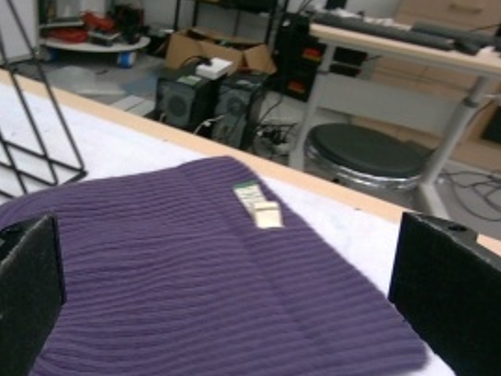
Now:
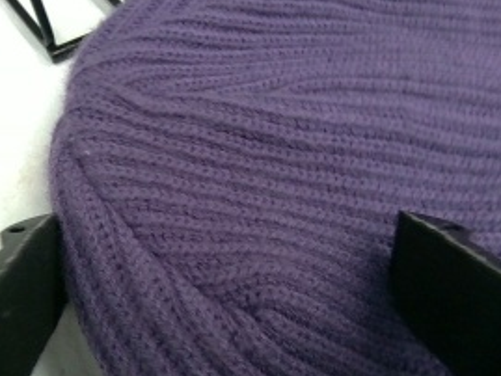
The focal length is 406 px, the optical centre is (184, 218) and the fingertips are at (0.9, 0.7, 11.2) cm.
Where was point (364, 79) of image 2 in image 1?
[83, 249]
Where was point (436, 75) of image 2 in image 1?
[117, 238]
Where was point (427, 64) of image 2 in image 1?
[113, 234]
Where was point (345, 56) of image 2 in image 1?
[74, 241]
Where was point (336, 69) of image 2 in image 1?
[70, 248]
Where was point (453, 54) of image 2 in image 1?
[126, 227]
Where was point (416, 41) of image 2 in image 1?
[108, 225]
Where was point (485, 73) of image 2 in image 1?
[140, 232]
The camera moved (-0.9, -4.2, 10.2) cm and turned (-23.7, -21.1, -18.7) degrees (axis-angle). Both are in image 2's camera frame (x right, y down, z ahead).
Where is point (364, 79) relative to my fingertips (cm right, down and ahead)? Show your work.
Match in image 1: (83, 249)
Lens distortion: small
Without the rotation = (83, 249) rotated by (23.7, 21.1, 18.7) degrees = (257, 67)
Shift in x = 257 - 364 = -107 px
Pixels from centre = 257 - 184 = 73 px
Depth = (focal length * move right - pixels from centre * move ahead) / shift = (406 * (-0.9) - 73 * 10.2) / (-107) = (-365.4 - 744.6) / (-107) = -1110 / (-107) = 10.4 cm
Right of the camera = (x - centre x) * depth / focal length = (364 - 184) * 10.4 / 406 = 4.6 cm
Down from the camera = (y - centre y) * depth / focal length = (79 - 218) * 10.4 / 406 = -3.6 cm
From the fingertips = (right, down, depth) - fingertips = (4.6, -3.6, 10.4) - (0.9, 0.7, 11.2) = (3.7, -4.3, -0.8) cm
Is that point where the fingertips would close? no
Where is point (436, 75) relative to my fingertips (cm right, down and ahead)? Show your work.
Match in image 1: (117, 238)
Lens distortion: small
Without the rotation = (117, 238) rotated by (23.7, 21.1, 18.7) degrees = (295, 65)
Shift in x = 295 - 436 = -141 px
Pixels from centre = 295 - 184 = 111 px
Depth = (focal length * move right - pixels from centre * move ahead) / shift = (406 * (-0.9) - 111 * 10.2) / (-141) = (-365.4 - 1132.2) / (-141) = -1497.6 / (-141) = 10.6 cm
Right of the camera = (x - centre x) * depth / focal length = (436 - 184) * 10.6 / 406 = 6.6 cm
Down from the camera = (y - centre y) * depth / focal length = (75 - 218) * 10.6 / 406 = -3.7 cm
From the fingertips = (right, down, depth) - fingertips = (6.6, -3.7, 10.6) - (0.9, 0.7, 11.2) = (5.7, -4.4, -0.6) cm
Is that point where the fingertips would close? no
